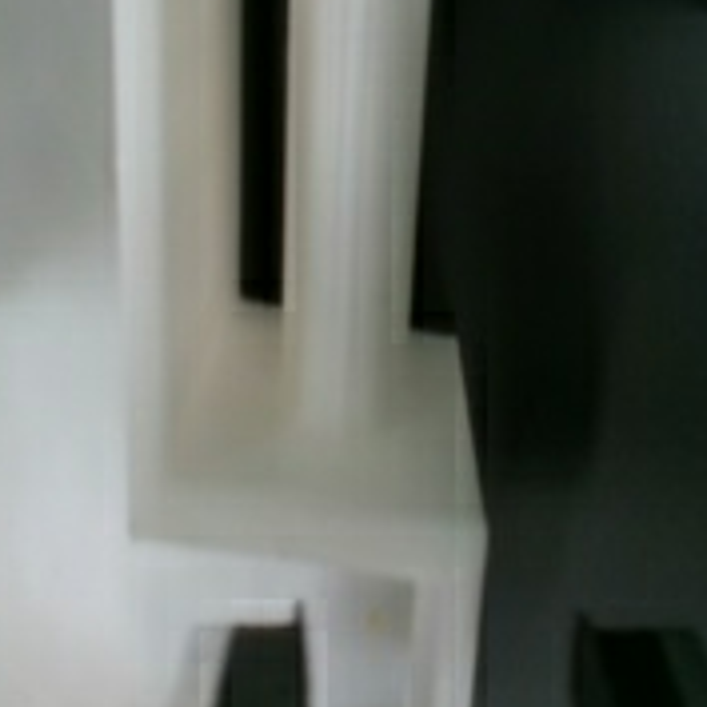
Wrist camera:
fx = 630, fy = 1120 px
How much depth separates point column 317, row 21 from point column 45, row 301 in centimetres? Leave out the unit.
2.4
What distance is there between point column 13, row 597 and point column 81, row 41 in centimetres? Leave out the unit.
4.8
How far is point column 13, row 597 from me, looking through this camera in centimetres? Leave out the unit.
9.7
How far from the camera would you say point column 705, row 181 is in centimetres? Leave out the unit.
8.3
What's the z-distance of point column 81, row 41 from the camera in centimetres? Leave out the unit.
8.0
